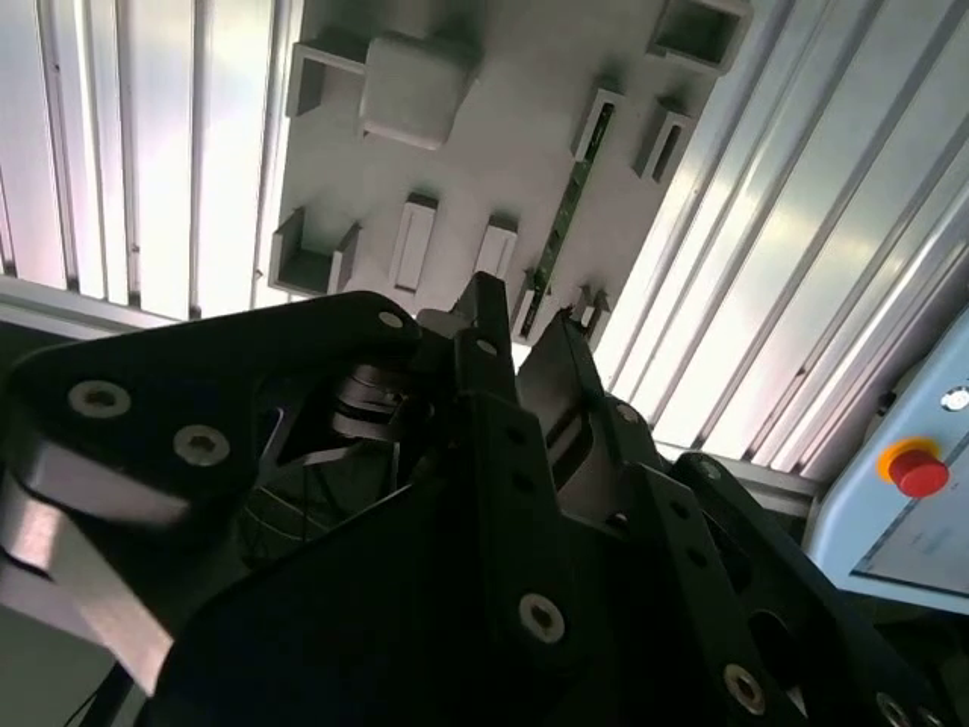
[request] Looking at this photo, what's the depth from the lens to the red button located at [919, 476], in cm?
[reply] About 36.2 centimeters from the camera.
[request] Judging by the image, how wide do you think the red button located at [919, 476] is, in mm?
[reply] Probably around 30 millimeters.
